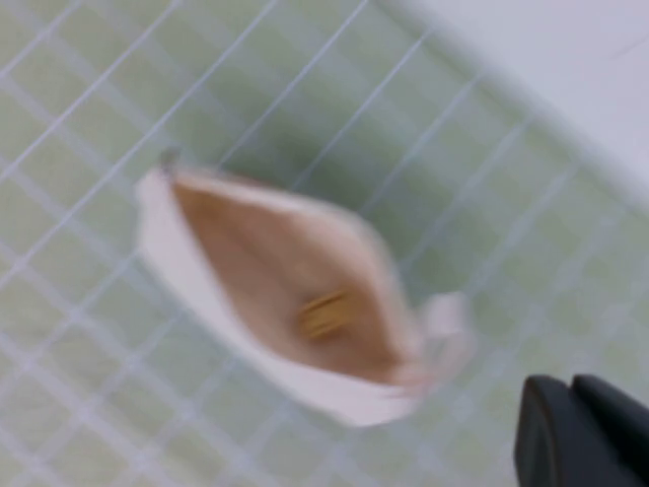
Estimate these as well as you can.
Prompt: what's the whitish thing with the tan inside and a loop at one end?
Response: It's an open pouch.

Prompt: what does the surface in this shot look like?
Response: pale green with white grid lines

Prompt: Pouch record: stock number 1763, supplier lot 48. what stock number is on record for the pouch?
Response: The pouch's stock number is 1763.

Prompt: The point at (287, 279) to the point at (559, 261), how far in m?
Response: ~0.213 m

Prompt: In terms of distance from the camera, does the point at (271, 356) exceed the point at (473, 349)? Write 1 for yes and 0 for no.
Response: 0

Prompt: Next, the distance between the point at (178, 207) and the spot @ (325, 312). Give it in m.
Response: About 0.110 m apart.

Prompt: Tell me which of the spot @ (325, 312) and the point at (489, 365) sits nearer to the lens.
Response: The nearer one is the spot @ (325, 312).

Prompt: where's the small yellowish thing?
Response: inside the open pouch

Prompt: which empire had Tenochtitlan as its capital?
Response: the Aztec Empire

